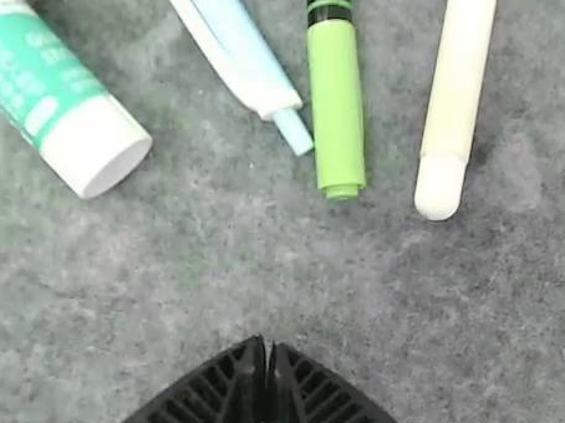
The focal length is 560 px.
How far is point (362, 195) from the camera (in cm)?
14.2
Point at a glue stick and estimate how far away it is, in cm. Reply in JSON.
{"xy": [24, 77], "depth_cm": 11.3}
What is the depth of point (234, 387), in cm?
11.0
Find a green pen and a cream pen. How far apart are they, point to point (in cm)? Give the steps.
Green pen: pixel (334, 95), depth ≈ 13.1 cm
Cream pen: pixel (458, 82), depth ≈ 14.2 cm
Difference in the image plane ≈ 3.2 cm
Depth difference = 14.2 - 13.1 = 1.1 cm
Total distance = √(difference in the image plane² + depth difference²) = √(3.2² + 1.1²) = 3.4 cm
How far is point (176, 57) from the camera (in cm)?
13.6
